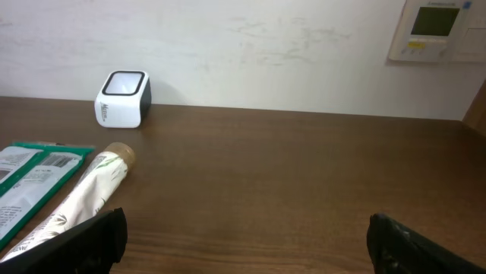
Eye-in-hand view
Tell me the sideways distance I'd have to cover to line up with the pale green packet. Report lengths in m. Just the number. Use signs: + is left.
0.28
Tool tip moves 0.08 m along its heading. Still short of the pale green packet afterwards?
yes
